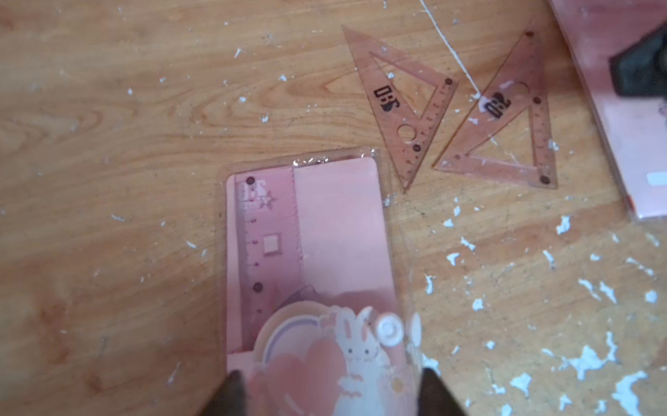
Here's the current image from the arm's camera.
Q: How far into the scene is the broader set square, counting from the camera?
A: 190 millimeters
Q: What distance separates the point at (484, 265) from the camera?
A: 166 millimeters
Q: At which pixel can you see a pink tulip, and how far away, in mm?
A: I can't see the pink tulip here.
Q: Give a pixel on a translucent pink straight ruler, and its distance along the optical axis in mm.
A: (266, 245), 162 millimeters
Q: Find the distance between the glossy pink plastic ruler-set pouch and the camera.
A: 160 millimeters
